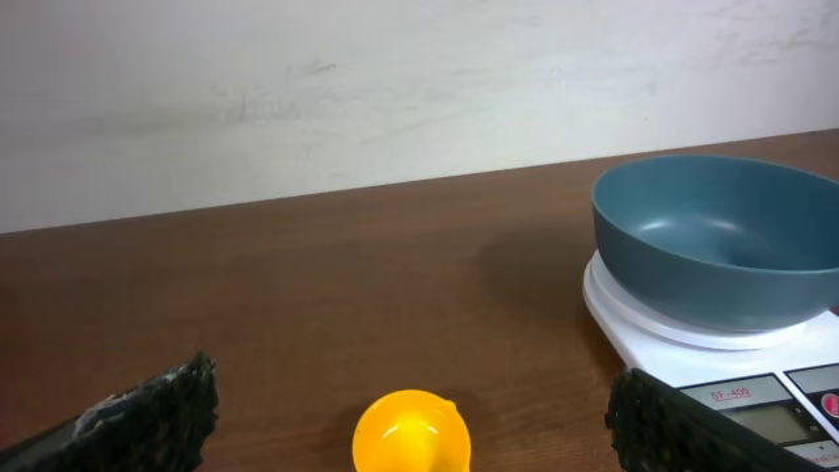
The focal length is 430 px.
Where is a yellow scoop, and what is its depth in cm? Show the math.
Location: (412, 430)
Endpoints: (354, 430), (467, 430)
Apparent span = 467 − 354 = 113 px
Physical span ≈ 6.4 cm
Depth = focal length × physical span / apparent span = 430 × 6.4 / 113 = 24.4 cm
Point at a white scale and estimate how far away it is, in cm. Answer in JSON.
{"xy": [736, 370], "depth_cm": 26.5}
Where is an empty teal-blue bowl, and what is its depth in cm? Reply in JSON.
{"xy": [719, 240], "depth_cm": 35.1}
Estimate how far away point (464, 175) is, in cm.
63.1
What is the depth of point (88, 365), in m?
0.36
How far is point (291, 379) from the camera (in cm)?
32.3
